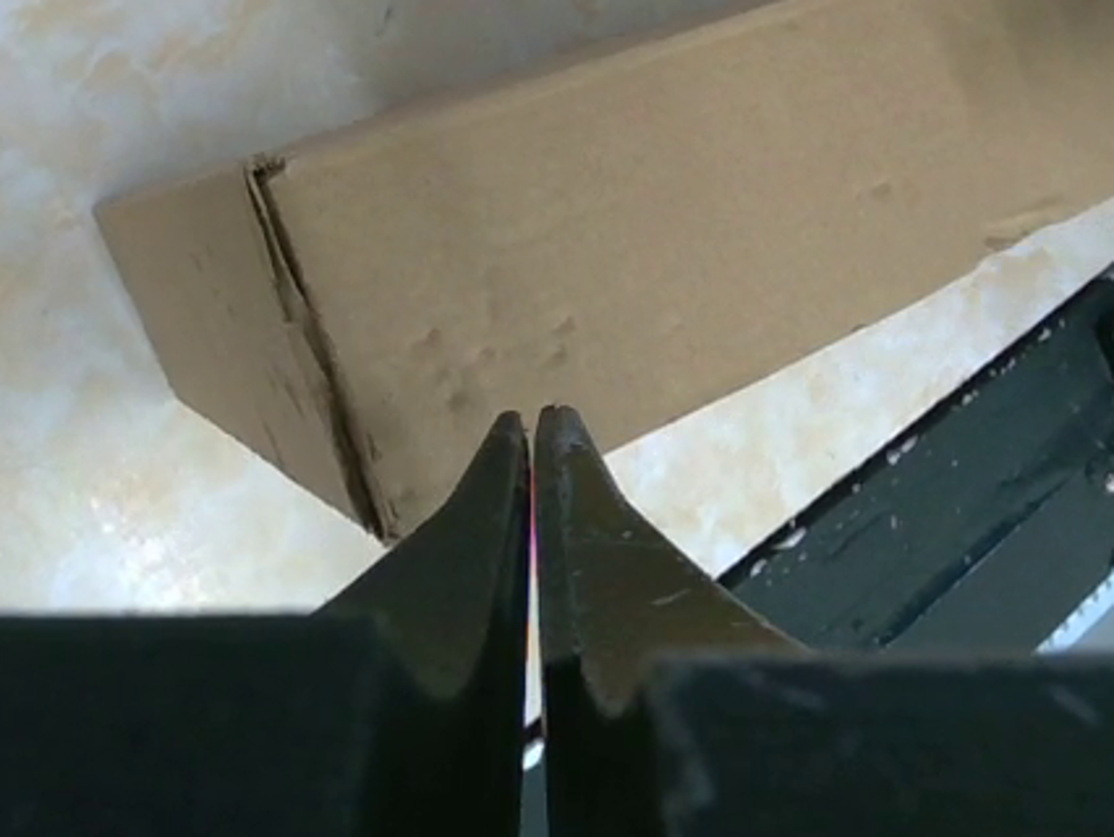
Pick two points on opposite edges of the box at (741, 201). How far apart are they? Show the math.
Actual size ≈ 6.0 cm
Endpoints: (686, 27), (792, 359)
Size in the image = √((792 - 686)² + (359 - 27)²) = 349 px
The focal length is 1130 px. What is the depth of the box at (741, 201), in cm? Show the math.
Distance = focal length × actual size / size in the image = 1130 × 6.0 / 349 = 19.4 cm
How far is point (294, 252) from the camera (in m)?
0.16
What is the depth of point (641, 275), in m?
0.18
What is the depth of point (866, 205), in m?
0.21
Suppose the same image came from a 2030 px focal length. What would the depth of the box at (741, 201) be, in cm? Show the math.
Distance = focal length × actual size / size in the image = 2030 × 6.0 / 349 = 34.9 cm
